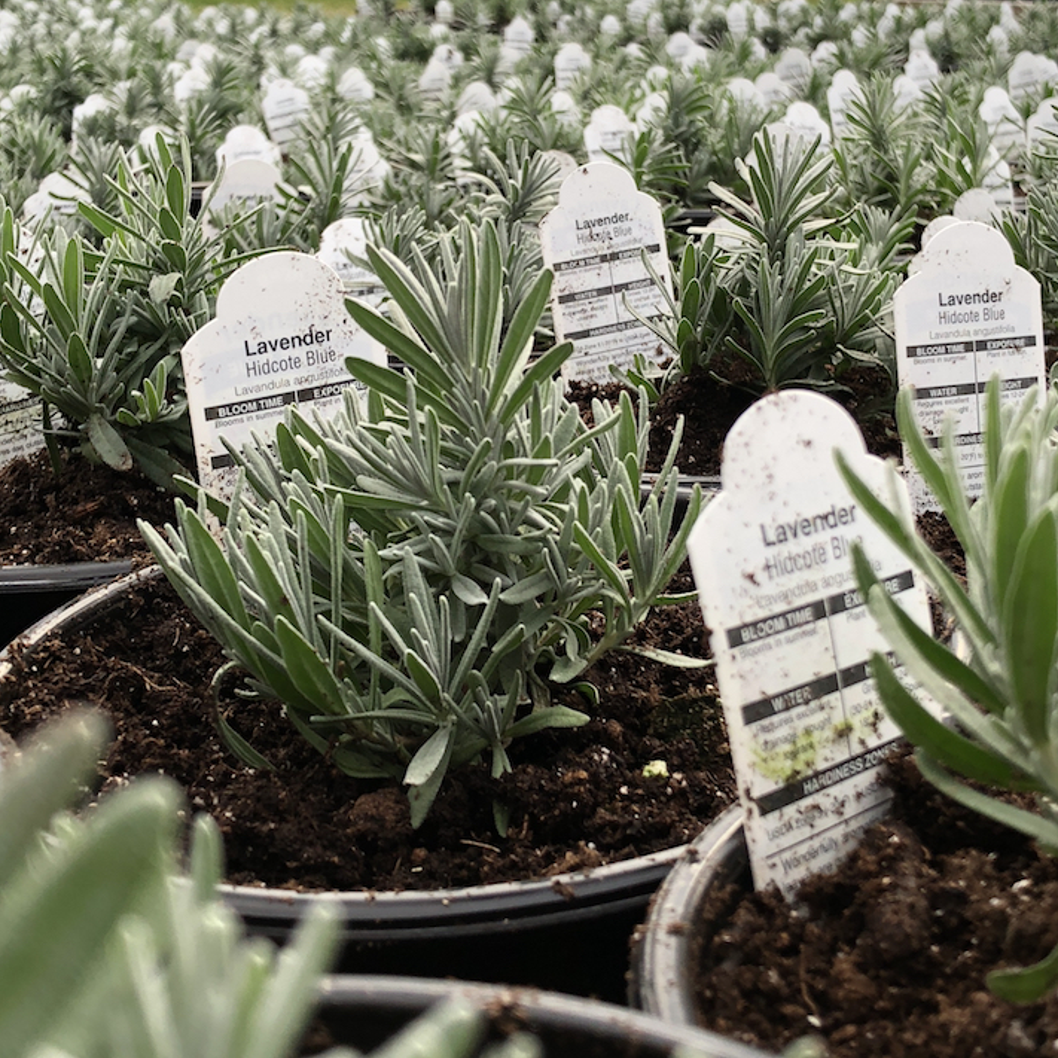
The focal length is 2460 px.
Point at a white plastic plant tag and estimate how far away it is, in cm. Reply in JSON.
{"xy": [801, 628], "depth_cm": 49.6}
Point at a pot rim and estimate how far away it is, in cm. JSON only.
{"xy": [372, 902], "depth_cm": 50.3}
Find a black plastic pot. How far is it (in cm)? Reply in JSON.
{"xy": [435, 921], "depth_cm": 50.4}
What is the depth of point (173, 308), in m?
0.73
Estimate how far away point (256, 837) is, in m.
0.54
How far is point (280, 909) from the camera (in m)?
0.49
